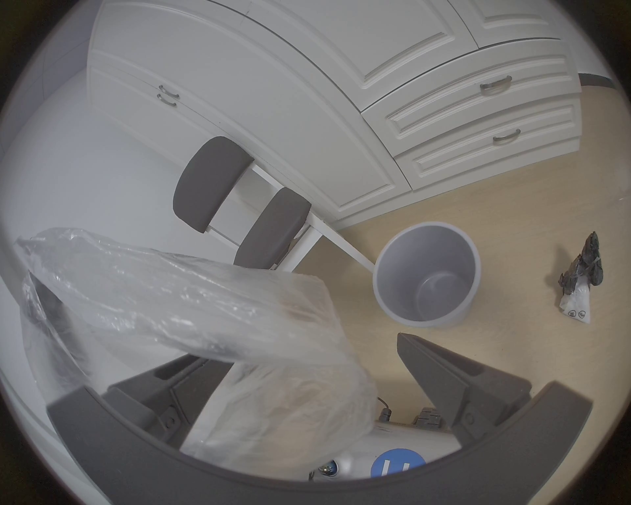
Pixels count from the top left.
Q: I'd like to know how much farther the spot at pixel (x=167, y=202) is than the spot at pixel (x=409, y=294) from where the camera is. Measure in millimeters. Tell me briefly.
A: Just about 347 mm.
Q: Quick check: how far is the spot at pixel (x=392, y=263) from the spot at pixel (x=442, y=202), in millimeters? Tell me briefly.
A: Roughly 409 mm.
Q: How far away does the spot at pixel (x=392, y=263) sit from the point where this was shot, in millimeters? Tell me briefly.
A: It's roughly 419 mm from the lens.
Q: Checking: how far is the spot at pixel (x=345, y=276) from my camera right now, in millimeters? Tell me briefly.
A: I'd say 783 mm.
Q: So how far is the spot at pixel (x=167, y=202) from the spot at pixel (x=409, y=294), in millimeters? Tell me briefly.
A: Roughly 1330 mm.
